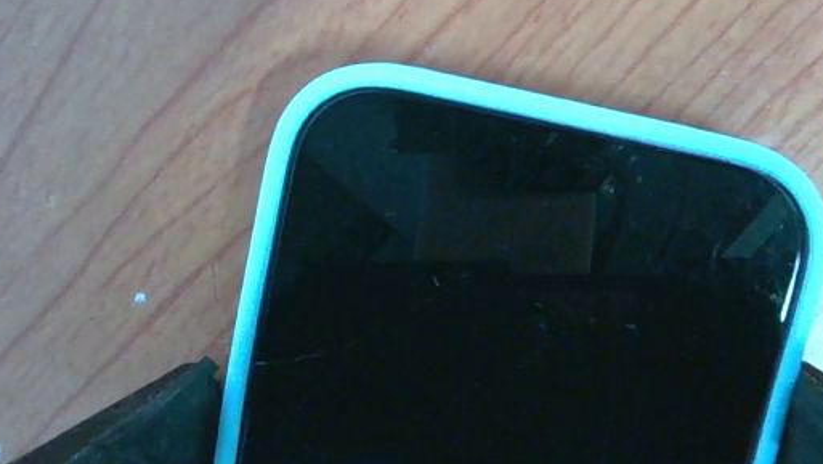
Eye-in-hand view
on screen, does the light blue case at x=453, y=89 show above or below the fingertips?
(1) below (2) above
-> (2)
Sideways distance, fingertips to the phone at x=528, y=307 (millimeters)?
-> 5 millimeters right
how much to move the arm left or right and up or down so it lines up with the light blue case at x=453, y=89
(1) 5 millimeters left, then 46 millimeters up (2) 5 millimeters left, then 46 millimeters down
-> (1)
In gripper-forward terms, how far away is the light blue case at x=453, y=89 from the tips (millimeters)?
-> 10 millimeters
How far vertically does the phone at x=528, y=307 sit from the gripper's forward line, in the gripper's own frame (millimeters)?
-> 16 millimeters up
